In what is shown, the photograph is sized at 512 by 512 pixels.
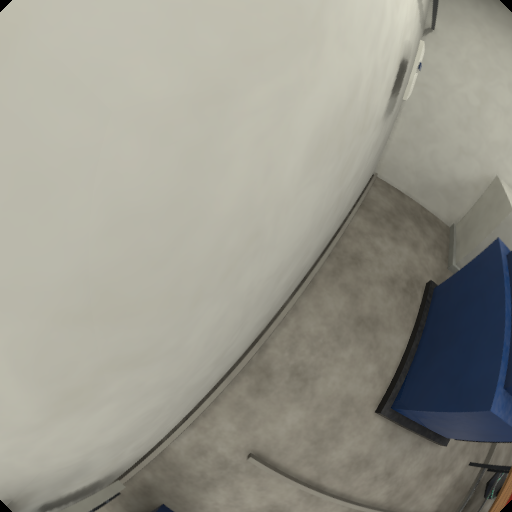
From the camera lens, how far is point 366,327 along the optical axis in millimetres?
2034

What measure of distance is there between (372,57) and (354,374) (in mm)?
2396

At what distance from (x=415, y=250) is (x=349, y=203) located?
1.48 metres

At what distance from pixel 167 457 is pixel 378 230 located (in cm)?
382.7

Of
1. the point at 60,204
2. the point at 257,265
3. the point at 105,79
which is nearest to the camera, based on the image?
the point at 105,79

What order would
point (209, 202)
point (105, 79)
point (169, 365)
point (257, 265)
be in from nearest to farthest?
point (105, 79) < point (209, 202) < point (169, 365) < point (257, 265)

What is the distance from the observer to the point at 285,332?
2.03 metres

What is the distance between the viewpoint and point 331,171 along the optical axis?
0.76 m

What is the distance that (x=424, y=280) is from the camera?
232.2 centimetres

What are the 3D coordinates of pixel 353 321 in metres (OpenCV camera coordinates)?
(1.059, 0.712, 2.075)

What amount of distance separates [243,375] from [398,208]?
344.1 centimetres

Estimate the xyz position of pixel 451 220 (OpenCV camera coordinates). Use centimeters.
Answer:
(369.7, -67.1, 278.7)

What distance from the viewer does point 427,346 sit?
1582 mm

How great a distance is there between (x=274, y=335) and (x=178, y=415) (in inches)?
46.46

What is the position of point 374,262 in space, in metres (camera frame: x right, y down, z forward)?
(1.532, 0.084, 2.464)

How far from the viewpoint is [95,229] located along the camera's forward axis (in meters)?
0.16

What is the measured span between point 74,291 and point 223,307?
473mm

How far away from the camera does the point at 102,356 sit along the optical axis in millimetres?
256

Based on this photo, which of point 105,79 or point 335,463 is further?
point 335,463

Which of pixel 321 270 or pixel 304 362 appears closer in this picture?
pixel 304 362

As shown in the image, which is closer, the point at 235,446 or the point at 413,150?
the point at 235,446

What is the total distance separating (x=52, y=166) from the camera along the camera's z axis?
9.7 cm

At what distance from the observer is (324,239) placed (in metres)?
1.93
